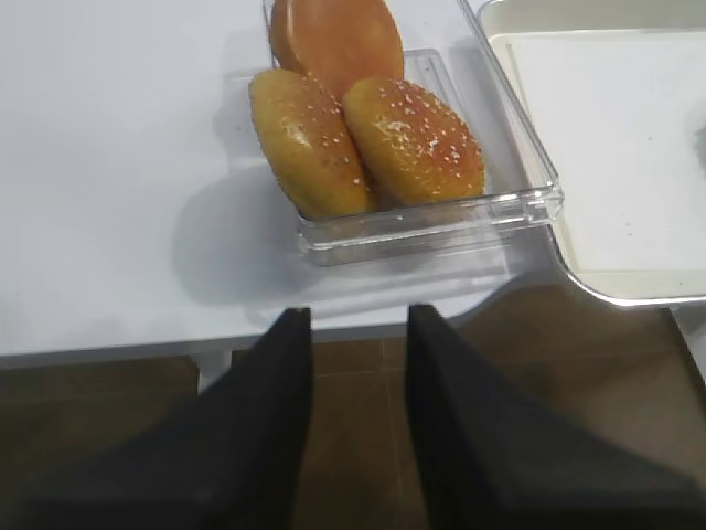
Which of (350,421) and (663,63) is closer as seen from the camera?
(663,63)

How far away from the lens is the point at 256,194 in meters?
0.327

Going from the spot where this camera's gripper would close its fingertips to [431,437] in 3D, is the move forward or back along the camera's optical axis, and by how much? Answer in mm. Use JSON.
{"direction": "back", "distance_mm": 27}

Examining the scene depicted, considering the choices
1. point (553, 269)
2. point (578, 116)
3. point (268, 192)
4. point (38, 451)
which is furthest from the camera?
point (38, 451)

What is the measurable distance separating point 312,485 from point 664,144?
0.919m

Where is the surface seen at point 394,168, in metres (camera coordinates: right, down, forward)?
(0.019, -0.035, 0.263)

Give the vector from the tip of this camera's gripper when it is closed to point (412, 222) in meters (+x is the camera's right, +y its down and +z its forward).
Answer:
(0.027, -0.036, 0.138)

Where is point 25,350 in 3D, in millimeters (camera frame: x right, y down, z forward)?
(-163, 55, 271)

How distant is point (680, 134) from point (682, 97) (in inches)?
1.50

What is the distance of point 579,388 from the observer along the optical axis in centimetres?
113.0

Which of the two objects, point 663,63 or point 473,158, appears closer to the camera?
point 473,158

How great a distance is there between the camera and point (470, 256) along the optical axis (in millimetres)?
304

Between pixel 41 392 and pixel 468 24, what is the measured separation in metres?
1.123

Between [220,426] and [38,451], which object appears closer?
[220,426]

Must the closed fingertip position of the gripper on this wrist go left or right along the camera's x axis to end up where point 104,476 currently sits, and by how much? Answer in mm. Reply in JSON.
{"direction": "left", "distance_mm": 27}

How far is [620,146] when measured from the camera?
35.3 cm

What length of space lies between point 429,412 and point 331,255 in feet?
0.543

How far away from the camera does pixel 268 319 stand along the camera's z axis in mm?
282

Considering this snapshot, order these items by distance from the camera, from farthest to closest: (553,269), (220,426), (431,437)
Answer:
(553,269) → (431,437) → (220,426)

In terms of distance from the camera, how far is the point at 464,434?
0.226ft

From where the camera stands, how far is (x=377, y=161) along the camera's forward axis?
0.265 metres

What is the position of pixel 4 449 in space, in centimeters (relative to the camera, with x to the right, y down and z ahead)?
(-68.3, 41.1, 106.2)

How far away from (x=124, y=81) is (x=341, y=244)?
0.232 m

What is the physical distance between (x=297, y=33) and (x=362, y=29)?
4.8cm

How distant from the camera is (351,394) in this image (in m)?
1.138

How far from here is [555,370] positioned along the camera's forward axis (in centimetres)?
115.1

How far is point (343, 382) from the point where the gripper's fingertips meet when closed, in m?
1.066
